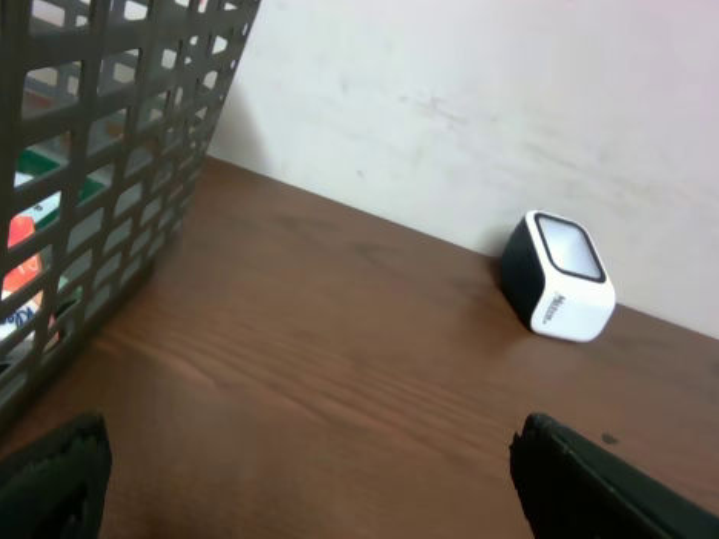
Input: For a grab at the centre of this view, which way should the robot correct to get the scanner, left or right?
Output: Right.
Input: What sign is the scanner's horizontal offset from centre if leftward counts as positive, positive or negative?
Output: Negative.
